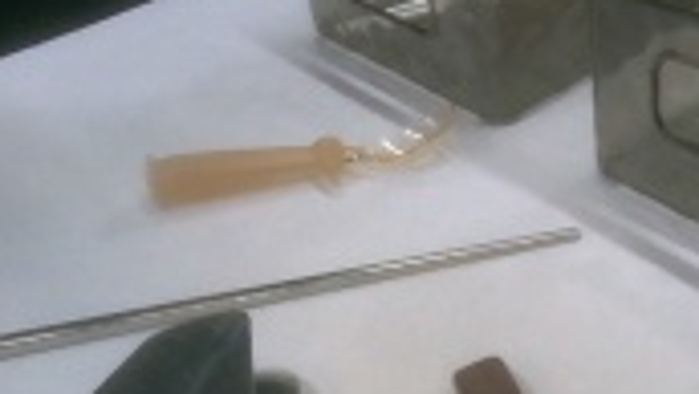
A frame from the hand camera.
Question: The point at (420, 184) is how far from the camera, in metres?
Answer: 0.352 metres.

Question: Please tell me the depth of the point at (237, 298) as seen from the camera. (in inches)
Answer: 12.4 inches.

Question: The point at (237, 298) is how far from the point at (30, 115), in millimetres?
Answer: 207 millimetres.

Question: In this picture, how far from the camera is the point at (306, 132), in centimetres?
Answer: 40.3 centimetres.

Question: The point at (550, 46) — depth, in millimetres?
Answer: 369 millimetres.

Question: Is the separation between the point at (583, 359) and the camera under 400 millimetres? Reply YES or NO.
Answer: YES.

